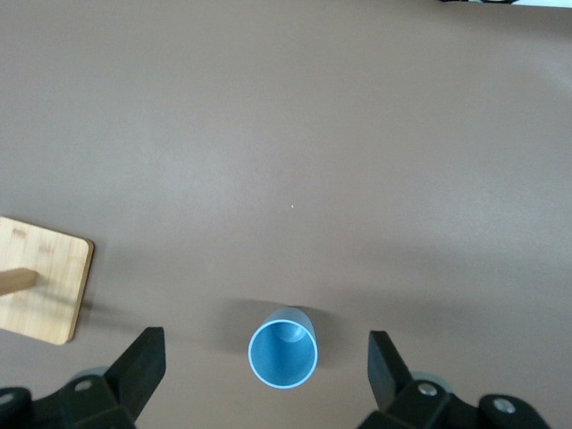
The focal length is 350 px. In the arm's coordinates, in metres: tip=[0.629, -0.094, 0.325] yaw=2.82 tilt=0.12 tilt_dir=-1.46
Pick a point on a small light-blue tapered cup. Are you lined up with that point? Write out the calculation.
Small light-blue tapered cup: pixel (282, 348)
Going straight down, the gripper lands at: (294, 266)
Error right in the image ≈ -0.017 m
Error up in the image ≈ -0.110 m
Image right, in the arm's axes = (cos(yaw), sin(yaw)) = (cos(2.82), sin(2.82)) = (-0.949, 0.316)
Image up, in the arm's axes = (-sin(yaw), cos(yaw)) = (-0.316, -0.949)
Move = error right · image right + error up · image up = -0.017 · (-0.949, 0.316) + (-0.110) · (-0.316, -0.949) = (0.051, 0.099) m
New position = tip + move = (0.629, -0.094) + (0.051, 0.099) = (0.680, 0.005) m
Length of the move = √(0.051² + 0.099²) = 0.111 m
Lined up (within 0.02 m)? 0.111 ≥ 0.02, so no
